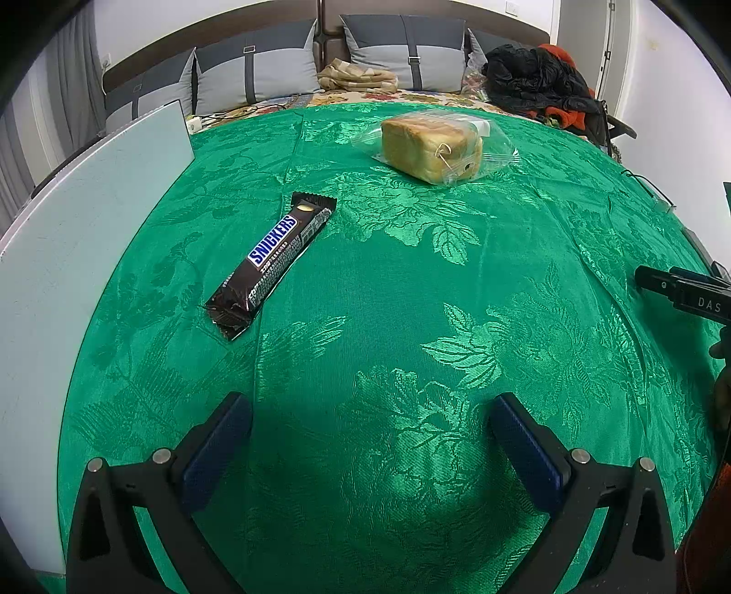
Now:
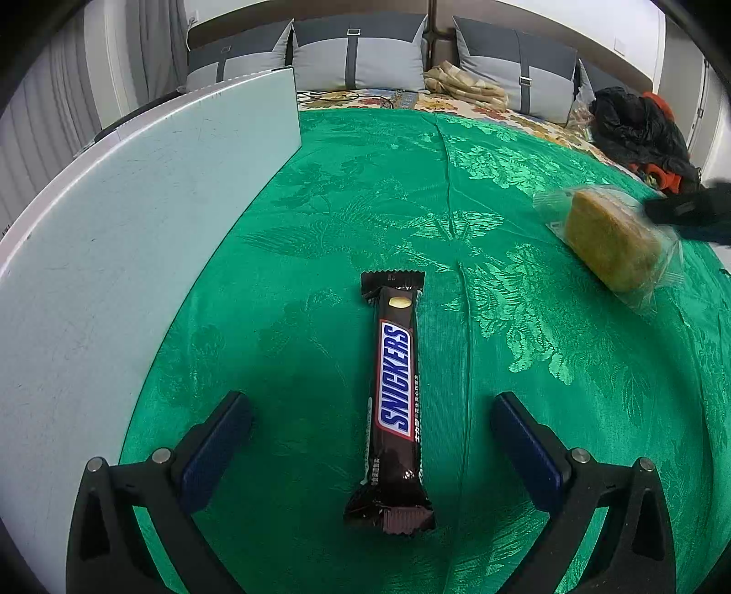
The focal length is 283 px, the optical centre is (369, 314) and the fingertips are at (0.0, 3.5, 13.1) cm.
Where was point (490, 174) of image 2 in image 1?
[335, 138]
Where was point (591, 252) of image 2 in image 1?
[403, 160]
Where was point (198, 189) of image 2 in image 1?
[118, 196]
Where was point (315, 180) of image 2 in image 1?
[200, 178]
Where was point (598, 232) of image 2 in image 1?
[401, 142]
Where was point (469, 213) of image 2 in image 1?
[303, 166]
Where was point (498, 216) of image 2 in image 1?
[328, 162]
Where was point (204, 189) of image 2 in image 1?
[123, 196]
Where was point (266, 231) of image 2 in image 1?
[165, 215]
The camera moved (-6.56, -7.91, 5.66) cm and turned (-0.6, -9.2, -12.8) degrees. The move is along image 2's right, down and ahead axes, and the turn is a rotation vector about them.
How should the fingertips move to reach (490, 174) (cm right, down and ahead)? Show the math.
In image 1: (335, 138)
Lens distortion: too large to triangulate
Depth ≈ 23.5 cm
Right of the camera ≈ 11.9 cm
Down from the camera ≈ -13.8 cm
From the fingertips = (right, down, depth) - fingertips = (11.9, -13.8, 23.5) - (0.0, 3.5, 13.1) = (11.9, -17.3, 10.4) cm
Would closing now pinch that exact spot? no
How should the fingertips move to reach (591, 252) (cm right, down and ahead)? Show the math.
In image 1: (403, 160)
Lens distortion: too large to triangulate
Depth ≈ 15.1 cm
Right of the camera ≈ 15.8 cm
Down from the camera ≈ -4.4 cm
From the fingertips = (right, down, depth) - fingertips = (15.8, -4.4, 15.1) - (0.0, 3.5, 13.1) = (15.8, -7.9, 2.0) cm
Would closing now pinch that exact spot? no
